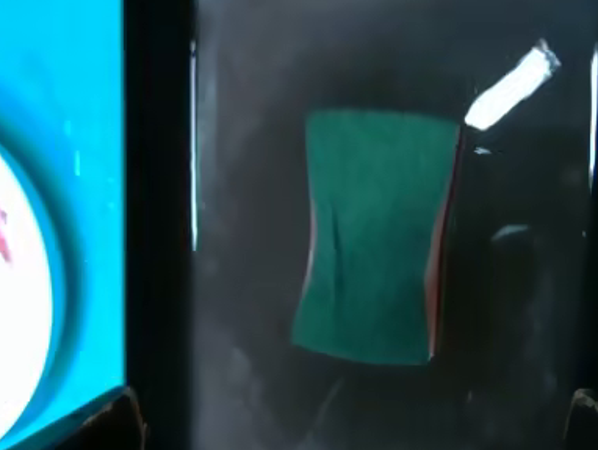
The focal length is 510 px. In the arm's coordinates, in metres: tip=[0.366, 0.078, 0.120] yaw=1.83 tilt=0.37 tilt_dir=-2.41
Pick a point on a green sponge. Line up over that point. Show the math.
Green sponge: at (373, 240)
Where the gripper would land: (396, 299)
Error right in the image ≈ -0.009 m
Error up in the image ≈ 0.021 m
Image right, in the arm's axes = (cos(yaw), sin(yaw)) = (cos(1.83), sin(1.83)) = (-0.256, 0.967)
Image up, in the arm's axes = (-sin(yaw), cos(yaw)) = (-0.967, -0.256)
Move = error right × image right + error up × image up = -0.009 × (-0.256, 0.967) + 0.021 × (-0.967, -0.256) = (-0.018, -0.014) m
Target = tip + move = (0.366, 0.078) + (-0.018, -0.014) = (0.348, 0.064) m
Distance to move = √((-0.018)² + (-0.014)²) = 0.023 m
Lined up before the move (within 0.02 m)? 0.023 ≥ 0.02, so no
